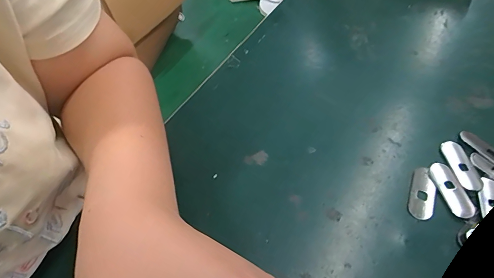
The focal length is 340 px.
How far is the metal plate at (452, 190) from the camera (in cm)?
27.5
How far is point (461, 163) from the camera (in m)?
0.286
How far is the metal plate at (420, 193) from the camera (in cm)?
27.6
